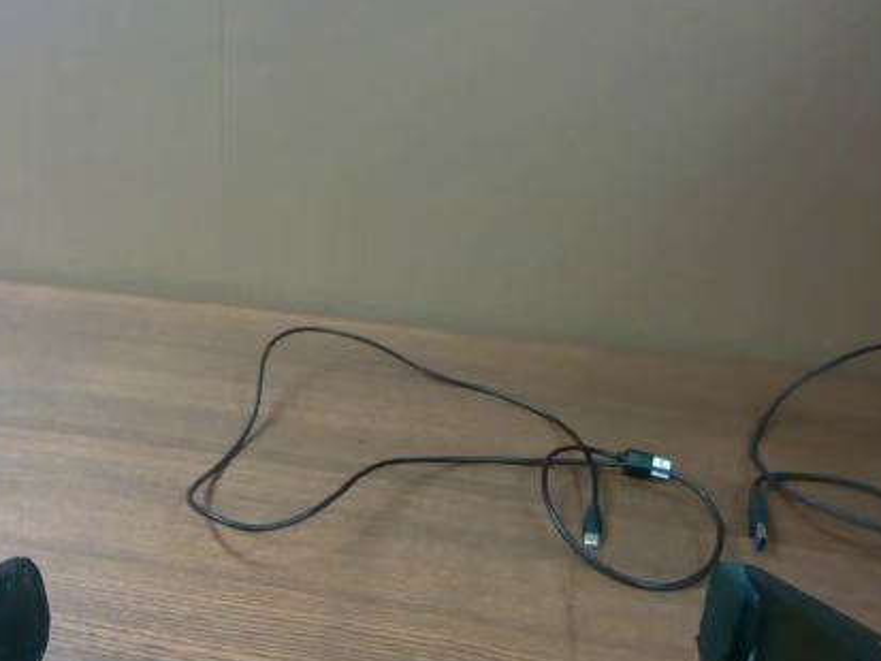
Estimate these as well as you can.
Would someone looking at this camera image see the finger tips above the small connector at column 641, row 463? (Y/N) N
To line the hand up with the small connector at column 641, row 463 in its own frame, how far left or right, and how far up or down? right 6.5 inches, down 7.4 inches
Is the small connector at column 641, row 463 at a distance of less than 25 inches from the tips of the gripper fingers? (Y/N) Y
